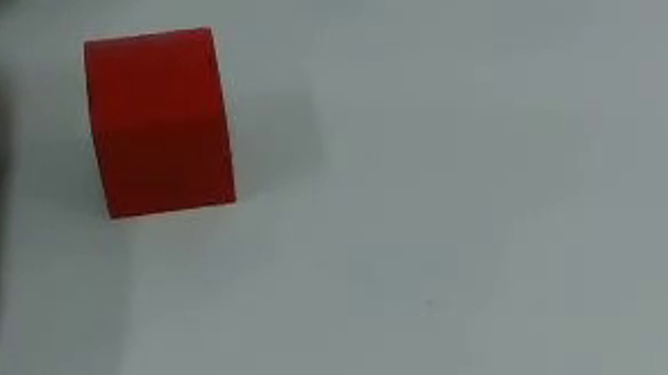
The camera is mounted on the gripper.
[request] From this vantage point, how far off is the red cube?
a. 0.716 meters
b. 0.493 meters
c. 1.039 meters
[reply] b. 0.493 meters
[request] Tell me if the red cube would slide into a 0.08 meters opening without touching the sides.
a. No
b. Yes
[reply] b. Yes
